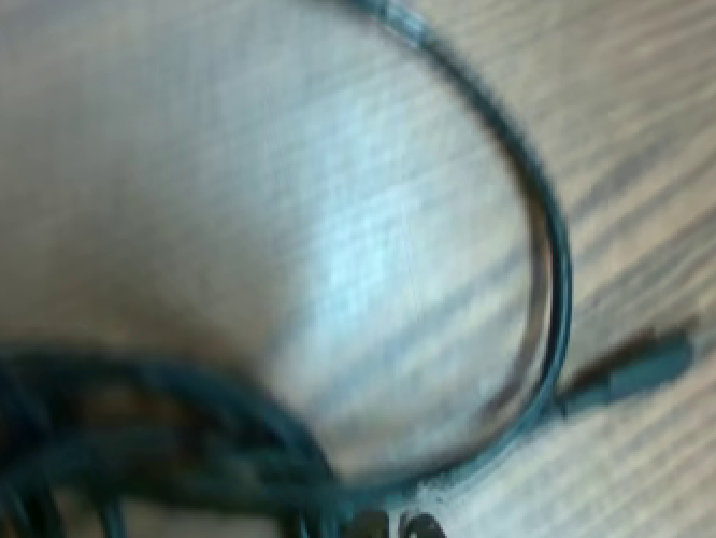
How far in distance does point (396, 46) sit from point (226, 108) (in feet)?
0.145

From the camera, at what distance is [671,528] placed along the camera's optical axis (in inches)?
7.14

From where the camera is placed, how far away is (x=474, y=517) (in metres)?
0.174

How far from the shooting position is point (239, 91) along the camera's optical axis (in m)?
0.169

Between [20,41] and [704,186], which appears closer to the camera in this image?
[20,41]

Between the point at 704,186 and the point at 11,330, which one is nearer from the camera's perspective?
the point at 11,330

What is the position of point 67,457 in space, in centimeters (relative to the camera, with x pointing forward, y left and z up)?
(16.0, 6.5, -4.3)

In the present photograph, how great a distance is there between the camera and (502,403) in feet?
0.576

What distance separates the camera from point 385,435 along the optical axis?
0.171 metres

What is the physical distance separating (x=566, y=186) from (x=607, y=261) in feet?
0.074

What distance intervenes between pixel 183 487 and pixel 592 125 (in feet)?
0.446

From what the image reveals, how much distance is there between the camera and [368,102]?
0.567 ft

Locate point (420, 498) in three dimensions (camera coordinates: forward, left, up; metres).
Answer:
(0.172, -0.016, -0.057)

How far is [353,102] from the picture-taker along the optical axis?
0.172 m

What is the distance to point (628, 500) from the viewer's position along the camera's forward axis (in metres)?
0.180

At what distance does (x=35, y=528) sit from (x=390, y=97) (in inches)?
5.10

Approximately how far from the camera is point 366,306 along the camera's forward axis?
17.1 centimetres

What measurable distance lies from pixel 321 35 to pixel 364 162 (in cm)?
3.2

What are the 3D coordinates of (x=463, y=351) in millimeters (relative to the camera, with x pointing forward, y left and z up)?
(174, -27, -21)
